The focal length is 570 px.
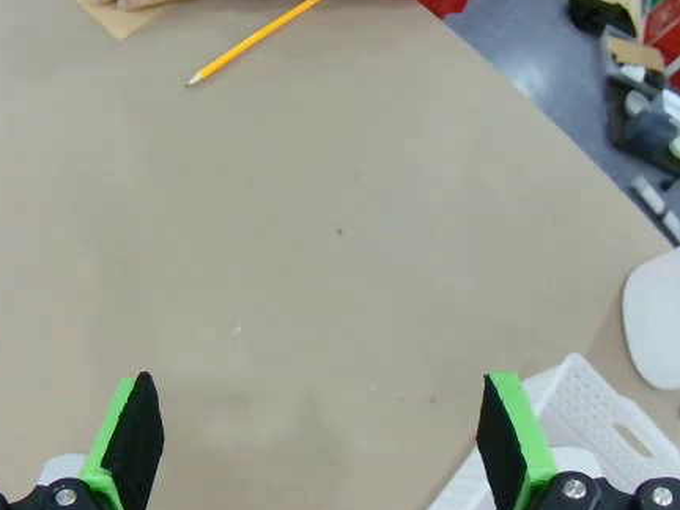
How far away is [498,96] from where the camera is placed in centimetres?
54.1

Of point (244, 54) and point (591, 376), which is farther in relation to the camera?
point (244, 54)

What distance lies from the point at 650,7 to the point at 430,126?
2132 mm

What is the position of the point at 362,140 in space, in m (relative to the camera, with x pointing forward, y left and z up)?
(0.487, -0.020, 0.099)

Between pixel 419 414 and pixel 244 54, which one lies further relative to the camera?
pixel 244 54

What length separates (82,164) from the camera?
0.421m

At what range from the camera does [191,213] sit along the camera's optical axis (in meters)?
0.433

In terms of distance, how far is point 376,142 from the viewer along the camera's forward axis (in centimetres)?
49.1

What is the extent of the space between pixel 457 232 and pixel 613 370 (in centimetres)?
20.1

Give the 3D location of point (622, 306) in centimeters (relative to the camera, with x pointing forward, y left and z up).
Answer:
(50.6, -27.4, -5.2)

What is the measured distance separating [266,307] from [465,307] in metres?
0.164

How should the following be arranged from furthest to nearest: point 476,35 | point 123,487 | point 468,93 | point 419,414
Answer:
point 476,35 → point 468,93 → point 419,414 → point 123,487

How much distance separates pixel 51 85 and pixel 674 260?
0.568 metres

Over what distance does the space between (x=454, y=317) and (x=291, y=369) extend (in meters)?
0.140

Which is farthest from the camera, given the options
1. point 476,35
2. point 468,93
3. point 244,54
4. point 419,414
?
point 476,35

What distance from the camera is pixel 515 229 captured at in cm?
50.2

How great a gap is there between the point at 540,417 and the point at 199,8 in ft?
1.568

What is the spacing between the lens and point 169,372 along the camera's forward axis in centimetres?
39.7

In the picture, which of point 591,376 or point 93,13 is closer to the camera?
point 591,376

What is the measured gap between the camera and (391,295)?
1.491ft

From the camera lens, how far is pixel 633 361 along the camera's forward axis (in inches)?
19.36

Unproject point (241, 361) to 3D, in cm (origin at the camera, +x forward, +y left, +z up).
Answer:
(41.2, 7.2, -7.9)

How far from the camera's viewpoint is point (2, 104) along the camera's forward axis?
1.365 feet
